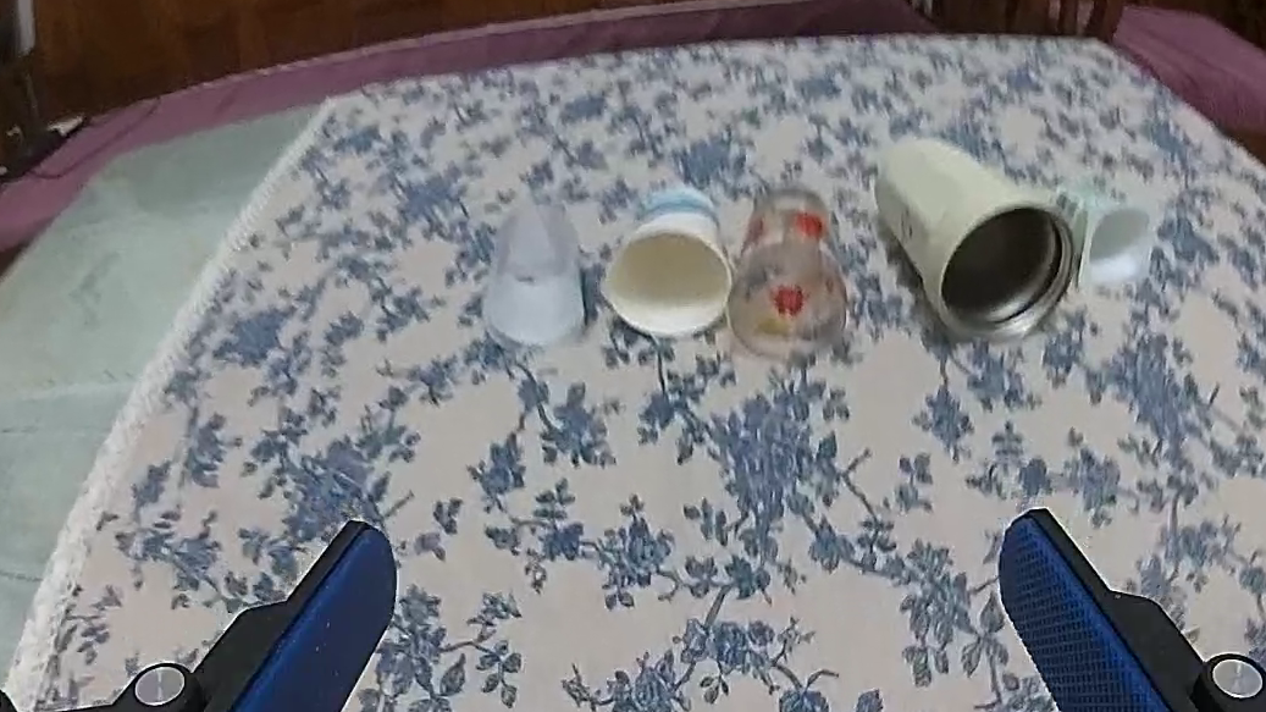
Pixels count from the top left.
**Question:** For a 0.03 metres opening, is the white paper cup at (672, 271) narrow enough?
Options: No | Yes
**Answer:** No

**Question:** How far into the scene is the white paper cup at (672, 271), counting from the camera?
Options: 0.425 metres | 0.662 metres
**Answer:** 0.425 metres

